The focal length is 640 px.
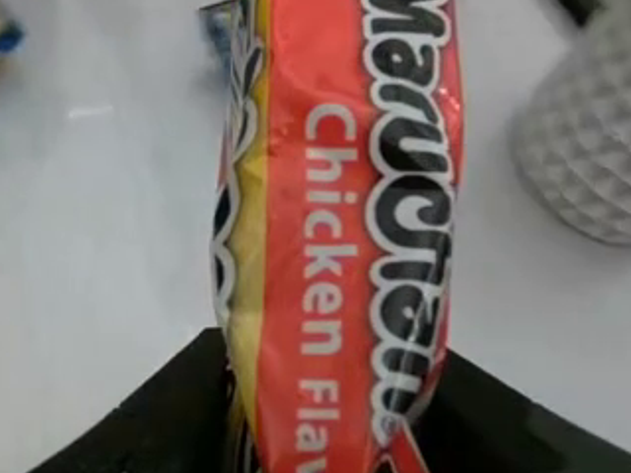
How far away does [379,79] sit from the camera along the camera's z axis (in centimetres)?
7.3

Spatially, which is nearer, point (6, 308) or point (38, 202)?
point (6, 308)

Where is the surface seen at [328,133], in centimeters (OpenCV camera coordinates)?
(0.1, -1.1, 7.1)

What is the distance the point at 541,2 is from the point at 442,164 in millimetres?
520

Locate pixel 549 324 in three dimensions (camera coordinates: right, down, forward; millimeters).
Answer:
(129, 49, 376)

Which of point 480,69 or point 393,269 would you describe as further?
point 480,69

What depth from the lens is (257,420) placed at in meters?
0.064

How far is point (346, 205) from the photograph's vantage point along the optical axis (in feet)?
0.228

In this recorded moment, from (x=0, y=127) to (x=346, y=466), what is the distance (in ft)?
1.133

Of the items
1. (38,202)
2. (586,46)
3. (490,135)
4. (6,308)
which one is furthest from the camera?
(490,135)

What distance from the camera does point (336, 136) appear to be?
0.232ft

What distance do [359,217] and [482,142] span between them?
1.262 feet

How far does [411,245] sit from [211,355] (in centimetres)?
3.5

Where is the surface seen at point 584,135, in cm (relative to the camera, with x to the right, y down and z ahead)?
(14.9, -5.7, 37.8)

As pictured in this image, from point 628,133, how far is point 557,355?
12.4 centimetres

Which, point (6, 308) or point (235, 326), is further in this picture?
point (6, 308)

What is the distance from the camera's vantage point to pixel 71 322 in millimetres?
300

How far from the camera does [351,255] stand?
68 millimetres

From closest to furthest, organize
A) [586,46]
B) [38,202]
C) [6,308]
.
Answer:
[6,308] < [38,202] < [586,46]

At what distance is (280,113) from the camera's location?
2.80 inches

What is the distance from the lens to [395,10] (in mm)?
76

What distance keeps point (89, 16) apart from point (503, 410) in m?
0.403

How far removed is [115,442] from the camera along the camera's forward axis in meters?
0.063
